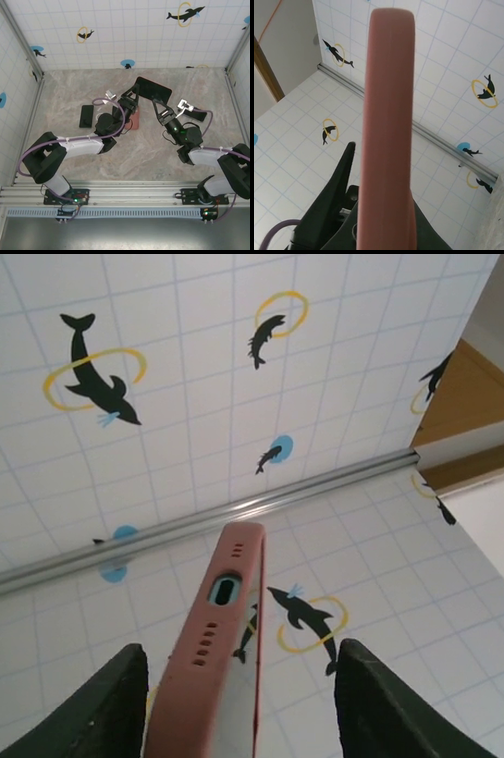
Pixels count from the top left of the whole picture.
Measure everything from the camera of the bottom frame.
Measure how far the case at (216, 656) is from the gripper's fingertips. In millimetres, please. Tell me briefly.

Measured from the fingertips, the case at (216, 656) is 7 mm away.

